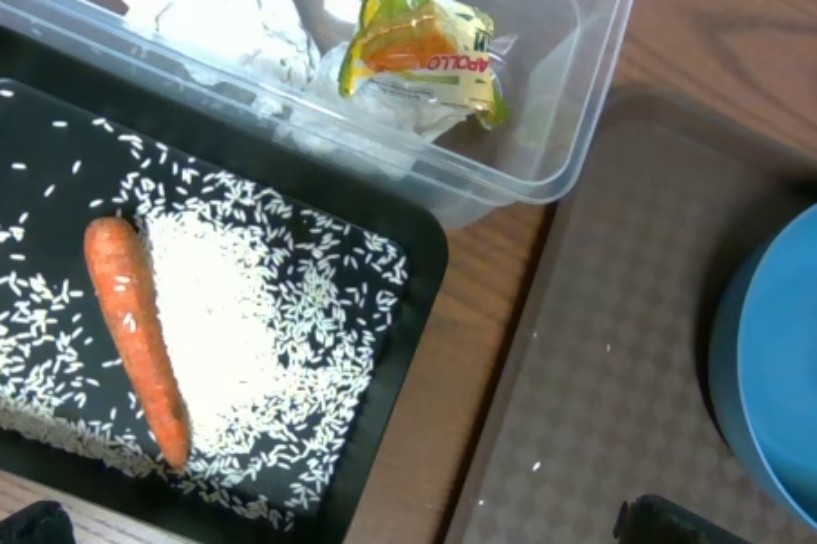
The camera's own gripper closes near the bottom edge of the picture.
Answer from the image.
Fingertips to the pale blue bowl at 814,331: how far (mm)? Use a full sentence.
The Euclidean distance from the gripper fingertips to the pale blue bowl at 814,331 is 395 mm.

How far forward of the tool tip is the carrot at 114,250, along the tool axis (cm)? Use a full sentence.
Ignoring sideways offset, the carrot at 114,250 is ahead of the fingertips along the gripper's axis by 19.8 cm.

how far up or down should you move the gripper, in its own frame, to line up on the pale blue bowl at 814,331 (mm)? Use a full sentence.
The TCP, moving up or down in the gripper frame to center on the pale blue bowl at 814,331, needs to go 91 mm down.

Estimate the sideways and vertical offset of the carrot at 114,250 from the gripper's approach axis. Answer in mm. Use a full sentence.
To line the gripper up with the carrot at 114,250 in its own frame, it should move 109 mm to the left and 21 mm down.

